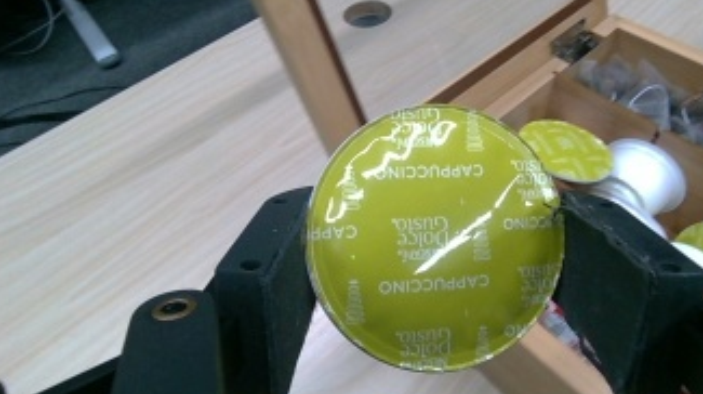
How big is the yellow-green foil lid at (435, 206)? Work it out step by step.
Physical span ~ 4.7 cm
Edges: (435, 107), (435, 371)
Span in pixels = 371 - 107 = 264 px
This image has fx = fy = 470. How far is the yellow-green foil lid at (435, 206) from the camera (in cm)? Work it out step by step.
Depth = focal length * physical span / span in pixels = 470 * 4.7 / 264 = 8.4 cm
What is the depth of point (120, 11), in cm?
182.2
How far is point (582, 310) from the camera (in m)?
0.086
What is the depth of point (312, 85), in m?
0.212
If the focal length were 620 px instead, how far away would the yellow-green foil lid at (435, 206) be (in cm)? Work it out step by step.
Depth = focal length * physical span / span in pixels = 620 * 4.7 / 264 = 11.0 cm
